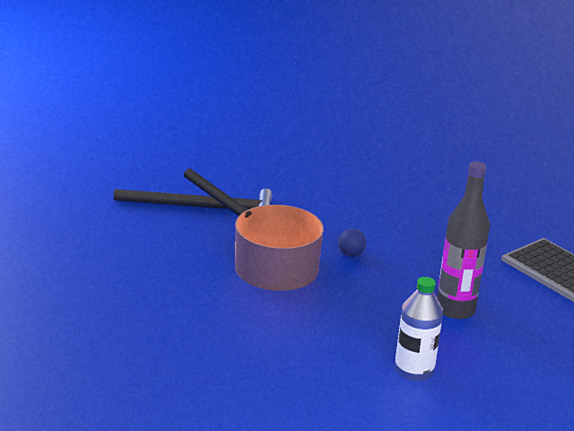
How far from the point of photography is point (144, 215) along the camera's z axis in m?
2.45

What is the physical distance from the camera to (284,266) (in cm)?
219.7

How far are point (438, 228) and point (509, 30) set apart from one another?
4.335 feet

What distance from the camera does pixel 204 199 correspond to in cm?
247.7

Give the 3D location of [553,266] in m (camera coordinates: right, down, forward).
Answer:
(0.533, 0.101, 2.333)

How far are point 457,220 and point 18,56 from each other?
1557 mm

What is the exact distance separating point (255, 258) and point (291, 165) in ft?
1.75

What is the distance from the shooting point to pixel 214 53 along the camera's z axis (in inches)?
128.97

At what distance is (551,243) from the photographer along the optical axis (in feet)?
7.91

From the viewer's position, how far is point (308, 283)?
2250mm

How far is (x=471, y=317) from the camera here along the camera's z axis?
2184mm

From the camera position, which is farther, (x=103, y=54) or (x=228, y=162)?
(x=103, y=54)

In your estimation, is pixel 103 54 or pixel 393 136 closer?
pixel 393 136

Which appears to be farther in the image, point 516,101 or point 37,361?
point 516,101

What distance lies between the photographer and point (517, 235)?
2.47m

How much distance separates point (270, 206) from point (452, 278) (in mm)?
404

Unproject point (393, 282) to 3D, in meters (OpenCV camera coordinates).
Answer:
(0.207, 0.130, 2.275)
